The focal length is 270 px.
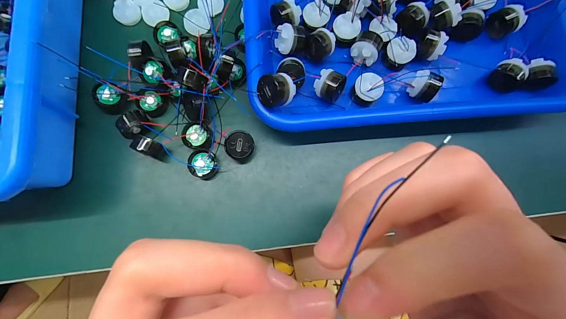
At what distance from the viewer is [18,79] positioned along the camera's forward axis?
151 mm

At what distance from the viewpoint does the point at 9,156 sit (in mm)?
140

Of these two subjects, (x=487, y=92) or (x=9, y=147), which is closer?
(x=9, y=147)

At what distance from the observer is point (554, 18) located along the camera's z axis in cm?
20.5

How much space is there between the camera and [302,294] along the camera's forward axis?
6.5 centimetres

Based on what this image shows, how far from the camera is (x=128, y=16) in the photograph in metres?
0.221

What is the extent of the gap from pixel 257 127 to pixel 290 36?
7.2cm

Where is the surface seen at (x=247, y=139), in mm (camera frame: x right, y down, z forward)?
(-26, -15, 196)

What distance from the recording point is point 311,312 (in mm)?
62

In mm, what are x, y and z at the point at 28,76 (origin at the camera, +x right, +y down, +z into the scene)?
(-145, -47, 153)

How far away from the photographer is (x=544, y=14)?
20.9 centimetres

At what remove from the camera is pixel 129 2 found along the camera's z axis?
0.224 meters

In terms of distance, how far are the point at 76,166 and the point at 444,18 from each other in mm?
302

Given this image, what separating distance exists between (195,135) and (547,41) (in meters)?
0.277

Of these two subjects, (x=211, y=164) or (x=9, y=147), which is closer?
(x=9, y=147)

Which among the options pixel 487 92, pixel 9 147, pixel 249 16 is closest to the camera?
pixel 9 147

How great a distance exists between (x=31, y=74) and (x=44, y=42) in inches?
0.97

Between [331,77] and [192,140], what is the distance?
4.40 inches

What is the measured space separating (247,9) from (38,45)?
133mm

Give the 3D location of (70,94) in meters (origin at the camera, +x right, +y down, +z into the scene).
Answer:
(-0.160, -0.049, 0.202)

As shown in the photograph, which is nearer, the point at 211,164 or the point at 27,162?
the point at 27,162

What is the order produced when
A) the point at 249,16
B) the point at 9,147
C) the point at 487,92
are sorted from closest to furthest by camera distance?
1. the point at 9,147
2. the point at 249,16
3. the point at 487,92

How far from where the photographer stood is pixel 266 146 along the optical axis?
209 millimetres
